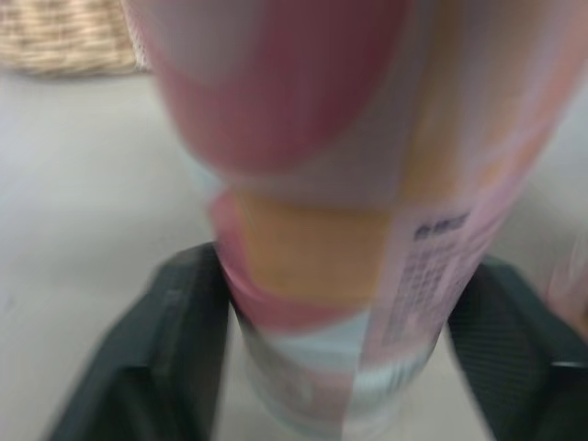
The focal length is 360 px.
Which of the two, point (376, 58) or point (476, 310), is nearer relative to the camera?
point (376, 58)

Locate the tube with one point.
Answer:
(349,184)

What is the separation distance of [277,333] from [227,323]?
1.5 cm

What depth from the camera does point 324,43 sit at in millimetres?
40

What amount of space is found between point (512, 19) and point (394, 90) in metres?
0.02

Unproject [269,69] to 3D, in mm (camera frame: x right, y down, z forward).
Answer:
(-3, -18, 42)

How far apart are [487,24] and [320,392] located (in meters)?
0.07

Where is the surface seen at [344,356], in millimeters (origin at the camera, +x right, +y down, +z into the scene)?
(9, 24, 64)

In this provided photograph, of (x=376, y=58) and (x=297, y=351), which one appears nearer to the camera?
(x=376, y=58)

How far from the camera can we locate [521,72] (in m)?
0.05

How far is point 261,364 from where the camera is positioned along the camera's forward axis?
3.04 inches

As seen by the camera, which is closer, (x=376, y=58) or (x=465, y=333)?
(x=376, y=58)

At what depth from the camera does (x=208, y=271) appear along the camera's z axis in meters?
0.07

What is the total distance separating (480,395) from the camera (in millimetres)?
69

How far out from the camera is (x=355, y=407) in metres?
0.08

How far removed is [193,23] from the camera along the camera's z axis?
42mm

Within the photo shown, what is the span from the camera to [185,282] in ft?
0.22

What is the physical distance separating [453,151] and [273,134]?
1.01 inches
